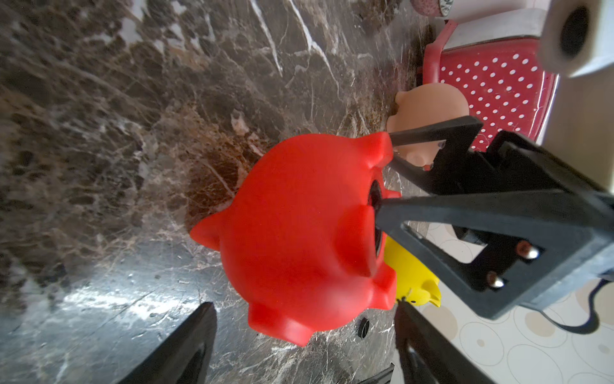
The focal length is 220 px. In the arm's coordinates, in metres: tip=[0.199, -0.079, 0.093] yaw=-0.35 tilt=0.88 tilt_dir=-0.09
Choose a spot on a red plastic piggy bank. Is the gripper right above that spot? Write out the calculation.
Red plastic piggy bank: at (297, 240)
Spot straight below the gripper: (295, 306)
Gap right in the image: about 0.007 m
Gap up in the image: about 0.027 m
Image right, in the arm's axes = (cos(yaw), sin(yaw)) = (cos(-0.35), sin(-0.35)) = (0.939, -0.343)
Image up, in the arm's axes = (-sin(yaw), cos(yaw)) = (0.343, 0.939)
Move = gap right * image right + gap up * image up = 0.007 * (0.939, -0.343) + 0.027 * (0.343, 0.939) = (0.016, 0.023) m
New position = tip + move = (0.199, -0.079) + (0.016, 0.023) = (0.215, -0.056) m
Distance to move = sqrt(0.016^2 + 0.023^2) = 0.028 m
Lined up (within 0.02 m)? 0.028 >= 0.02, so no
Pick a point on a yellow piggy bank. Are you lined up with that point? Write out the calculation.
Yellow piggy bank: at (416, 280)
Spot straight below the gripper: (295, 306)
Gap right in the image: about 0.300 m
Gap up in the image: about -0.157 m (as if seen from straight overhead; perspective puts the point's pixel above the landing spot)
Image right, in the arm's axes = (cos(yaw), sin(yaw)) = (cos(-0.35), sin(-0.35)) = (0.939, -0.343)
Image up, in the arm's axes = (-sin(yaw), cos(yaw)) = (0.343, 0.939)
Move = gap right * image right + gap up * image up = 0.300 * (0.939, -0.343) + (-0.157) * (0.343, 0.939) = (0.228, -0.250) m
New position = tip + move = (0.199, -0.079) + (0.228, -0.250) = (0.427, -0.329) m
Distance to move = sqrt(0.228^2 + (-0.250)^2) = 0.338 m
Lined up (within 0.02 m)? 0.338 >= 0.02, so no
